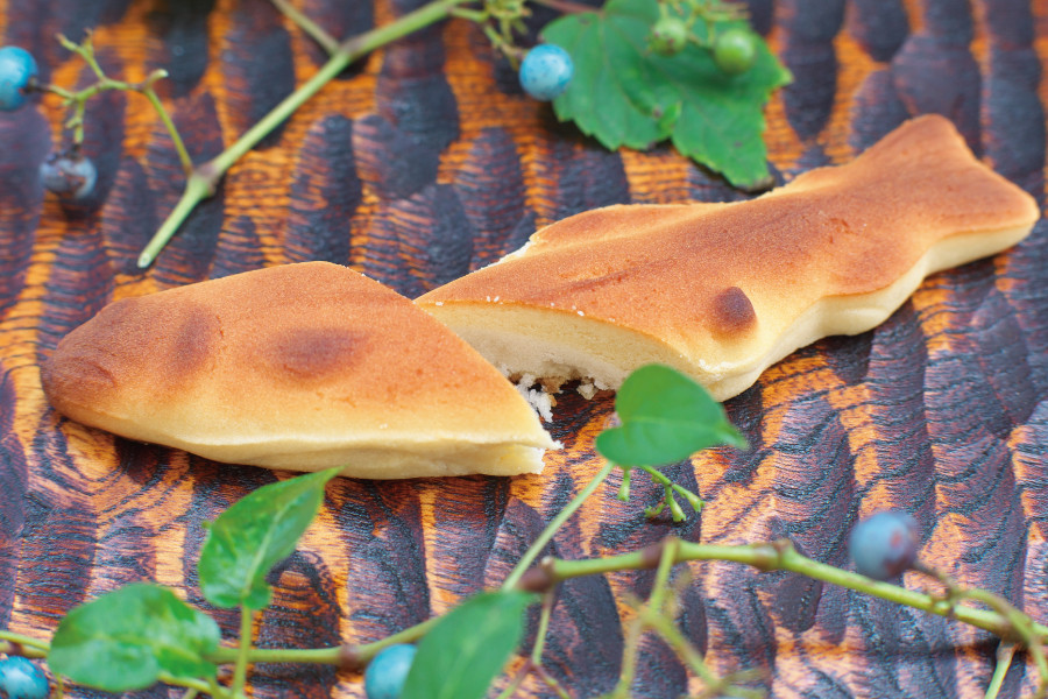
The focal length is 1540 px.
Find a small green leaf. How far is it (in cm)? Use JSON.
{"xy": [133, 640], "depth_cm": 16.6}
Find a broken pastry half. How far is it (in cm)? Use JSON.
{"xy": [737, 269], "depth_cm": 21.3}
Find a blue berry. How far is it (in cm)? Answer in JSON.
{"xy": [884, 544], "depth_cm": 16.9}
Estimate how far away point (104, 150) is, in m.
0.249
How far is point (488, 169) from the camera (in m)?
0.247
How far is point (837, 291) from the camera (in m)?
0.216
